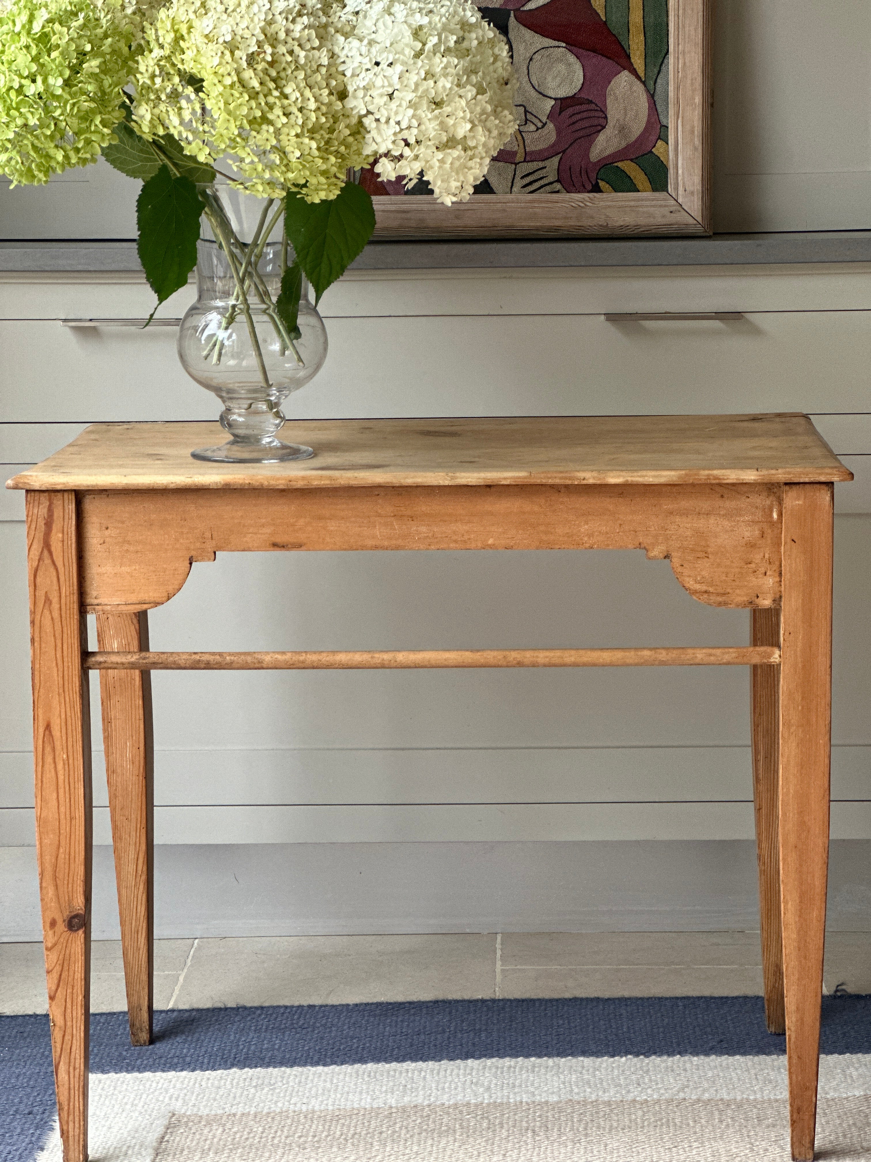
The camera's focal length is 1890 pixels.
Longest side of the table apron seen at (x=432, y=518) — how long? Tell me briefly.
I make the table apron seen at (x=432, y=518) about 72 cm.
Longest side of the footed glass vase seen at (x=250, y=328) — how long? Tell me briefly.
I make the footed glass vase seen at (x=250, y=328) about 29 cm.
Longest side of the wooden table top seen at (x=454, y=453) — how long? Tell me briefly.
I make the wooden table top seen at (x=454, y=453) about 87 cm.
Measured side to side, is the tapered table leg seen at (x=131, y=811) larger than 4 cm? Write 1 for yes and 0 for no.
1
